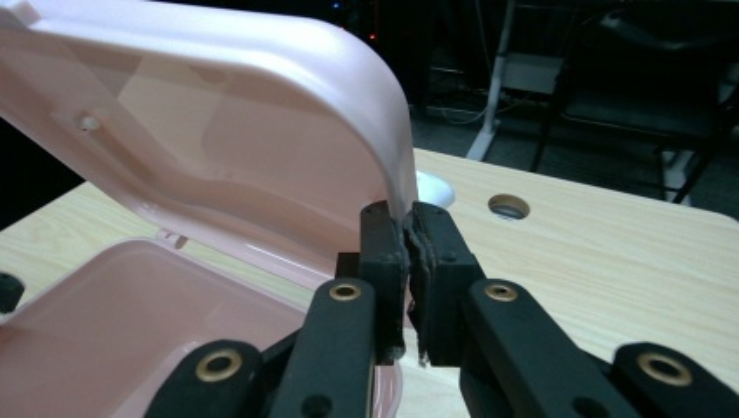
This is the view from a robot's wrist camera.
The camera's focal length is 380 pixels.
Operator: Estimate depth: the spot at <642, 44>.
Robot: The depth of the spot at <642, 44> is 1.036m.
Operator: Check whether the distance from the camera to the spot at <652, 171> is below 2.5m. Return a boolean.
Robot: true
Operator: Measure the straight-line distance from the spot at <677, 128> to the spot at <635, 96>.
Robot: The straight-line distance between the spot at <677, 128> and the spot at <635, 96> is 0.151m.
Operator: What's nearer the camera in this picture, the spot at <162, 300> or the spot at <677, 128>?
Robot: Looking at the spot at <162, 300> and the spot at <677, 128>, what sits nearer the lens is the spot at <162, 300>.
Operator: How far does the camera sit from the spot at <67, 375>?
Robot: The spot at <67, 375> sits 0.247m from the camera.
